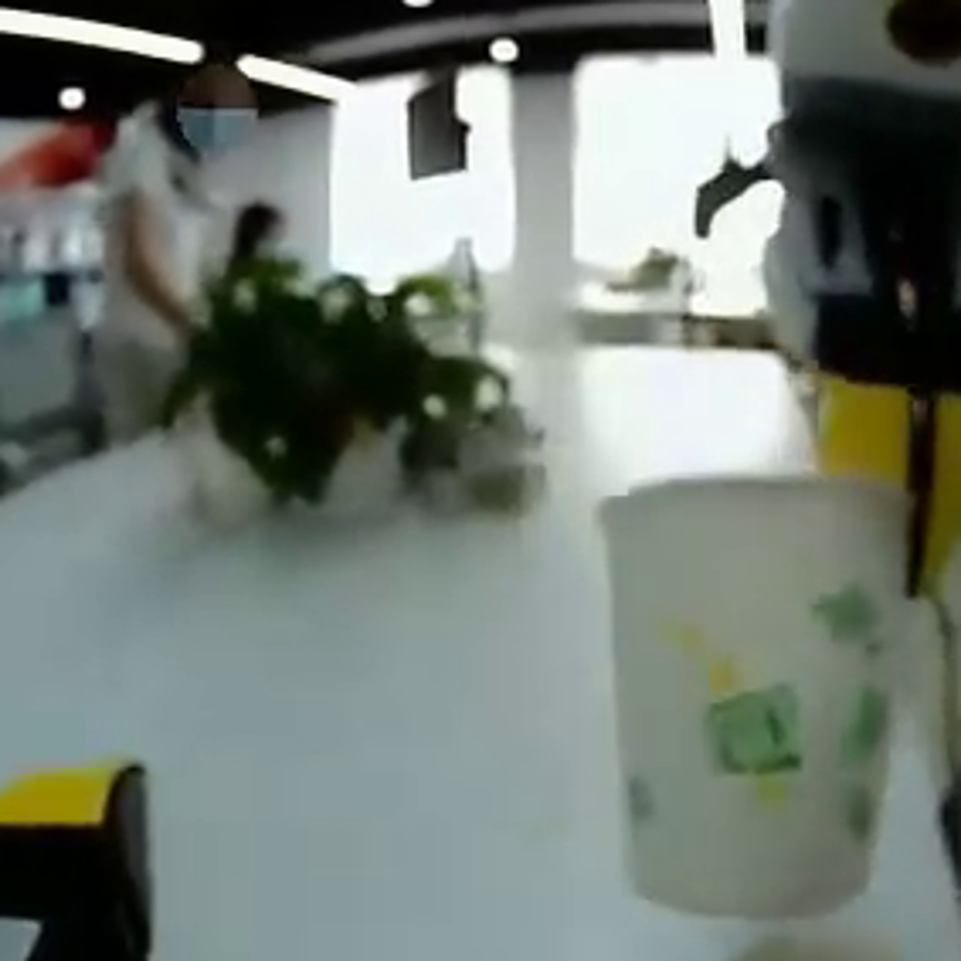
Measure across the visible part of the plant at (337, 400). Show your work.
Physical size ≈ 23.0 cm
Opposite edges: (328, 482), (351, 276)
Size in pixels = √((351 − 328)² + (482 − 276)²) = 207 px
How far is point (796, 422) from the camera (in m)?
1.20
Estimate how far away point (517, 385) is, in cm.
153.9
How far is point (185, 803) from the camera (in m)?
0.37
